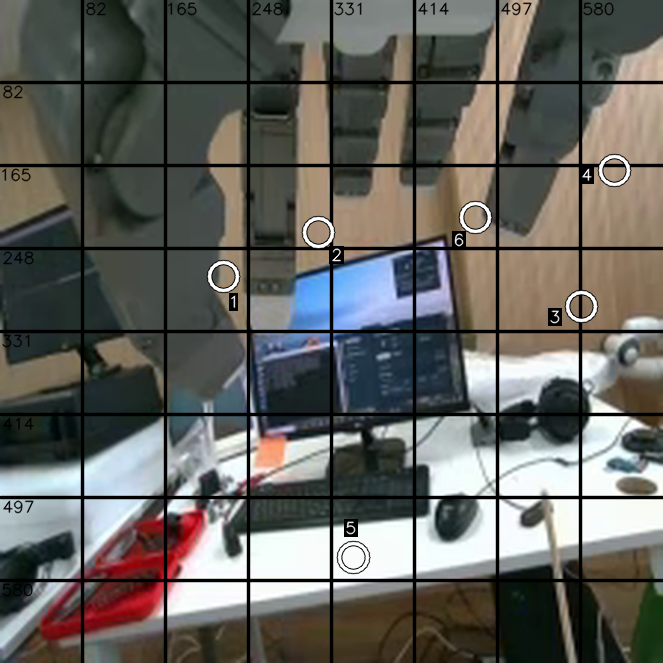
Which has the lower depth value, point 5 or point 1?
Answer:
In the depth comparison of point 5 and point 1, the closer one is point 5.
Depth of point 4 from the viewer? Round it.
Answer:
Point 4 has a depth from the camera of 8 ft.
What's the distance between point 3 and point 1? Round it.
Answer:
The estimated distance from point 1 to point 3 is 8 ft.
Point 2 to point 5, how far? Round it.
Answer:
The straight-line distance between point 2 and point 5 is 7 ft.
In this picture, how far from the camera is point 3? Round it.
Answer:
Point 3 has a depth from the camera of 8 ft.
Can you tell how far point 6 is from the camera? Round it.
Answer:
The camera's distance to point 6 comes out to 8 ft.
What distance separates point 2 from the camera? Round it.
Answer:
The distance from the camera to point 2 is 9 ft.
